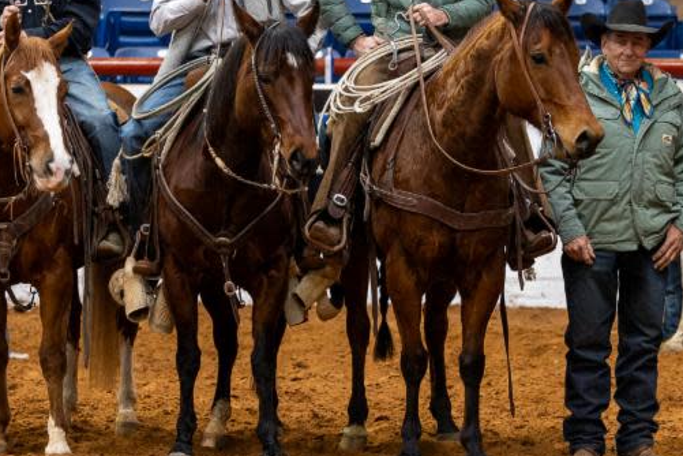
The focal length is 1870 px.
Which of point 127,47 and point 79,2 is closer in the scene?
point 79,2

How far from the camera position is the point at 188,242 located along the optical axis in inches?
296

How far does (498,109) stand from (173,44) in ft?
5.54

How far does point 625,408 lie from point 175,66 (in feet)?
7.75

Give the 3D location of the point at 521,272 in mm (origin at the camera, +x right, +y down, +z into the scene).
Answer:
(743, 182, 7750)

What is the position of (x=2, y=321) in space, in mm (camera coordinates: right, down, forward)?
(-1428, 392, 7853)

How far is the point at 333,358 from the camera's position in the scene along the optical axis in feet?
34.9

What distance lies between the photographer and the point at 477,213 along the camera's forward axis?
23.7ft

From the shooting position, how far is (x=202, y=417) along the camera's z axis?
28.9 feet

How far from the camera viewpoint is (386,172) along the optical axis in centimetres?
738

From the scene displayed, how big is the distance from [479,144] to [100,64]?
4.71 meters

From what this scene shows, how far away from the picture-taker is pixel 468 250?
7.27 m

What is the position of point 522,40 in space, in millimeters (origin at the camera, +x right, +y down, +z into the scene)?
(659, -681, 6764)

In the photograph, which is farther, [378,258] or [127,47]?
[127,47]

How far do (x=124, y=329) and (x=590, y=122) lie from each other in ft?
8.98

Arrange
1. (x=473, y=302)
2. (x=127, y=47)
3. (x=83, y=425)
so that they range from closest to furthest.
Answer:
(x=473, y=302)
(x=83, y=425)
(x=127, y=47)

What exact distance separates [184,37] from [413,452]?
2038mm

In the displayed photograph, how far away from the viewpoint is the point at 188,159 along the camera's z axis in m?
7.51

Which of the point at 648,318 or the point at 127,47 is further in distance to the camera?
the point at 127,47

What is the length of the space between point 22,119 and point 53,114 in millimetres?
158

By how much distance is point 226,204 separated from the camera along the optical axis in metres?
7.45

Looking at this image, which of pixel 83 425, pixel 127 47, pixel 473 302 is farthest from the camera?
pixel 127 47

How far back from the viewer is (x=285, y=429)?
8.51m
